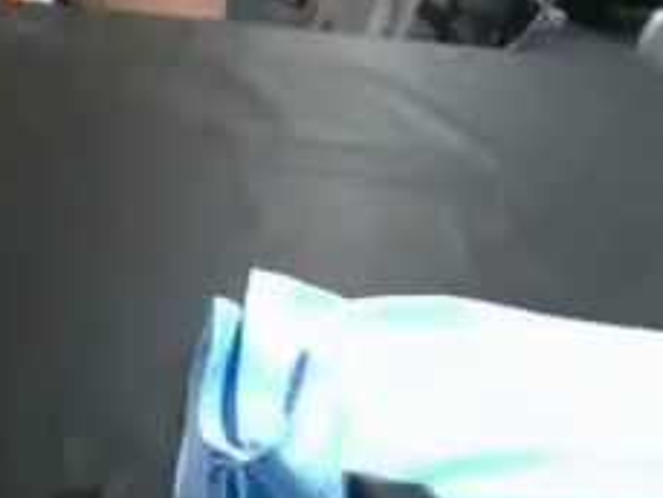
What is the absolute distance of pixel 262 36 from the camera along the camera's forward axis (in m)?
0.55

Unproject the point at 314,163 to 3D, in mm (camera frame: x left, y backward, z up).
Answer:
(9, -418, 37)

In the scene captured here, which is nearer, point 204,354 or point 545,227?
point 204,354

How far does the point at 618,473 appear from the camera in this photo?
0.27 metres

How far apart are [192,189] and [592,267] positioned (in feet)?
0.52

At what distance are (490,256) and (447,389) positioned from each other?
0.344ft

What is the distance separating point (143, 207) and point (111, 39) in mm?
187

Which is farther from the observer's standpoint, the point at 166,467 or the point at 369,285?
the point at 369,285

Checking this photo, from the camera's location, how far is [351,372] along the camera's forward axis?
0.28 metres

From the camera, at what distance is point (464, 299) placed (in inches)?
12.74

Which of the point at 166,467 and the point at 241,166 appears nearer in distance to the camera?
the point at 166,467

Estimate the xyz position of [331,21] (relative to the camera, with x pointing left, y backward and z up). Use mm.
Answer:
(11, -2982, 699)

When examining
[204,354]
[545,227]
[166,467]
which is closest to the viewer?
[166,467]

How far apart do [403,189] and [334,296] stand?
0.384 feet

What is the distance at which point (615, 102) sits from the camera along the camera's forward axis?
1.772ft

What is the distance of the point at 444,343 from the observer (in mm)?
297

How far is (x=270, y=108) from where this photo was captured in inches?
18.18

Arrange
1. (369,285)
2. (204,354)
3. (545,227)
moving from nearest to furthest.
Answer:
(204,354) < (369,285) < (545,227)

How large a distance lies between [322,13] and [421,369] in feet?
9.64

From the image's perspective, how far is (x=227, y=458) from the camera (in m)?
0.22

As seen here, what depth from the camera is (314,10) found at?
3.26 metres

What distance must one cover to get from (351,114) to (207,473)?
10.94 inches

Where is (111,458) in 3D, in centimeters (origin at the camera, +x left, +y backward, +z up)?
(5.8, -24.4, -5.5)
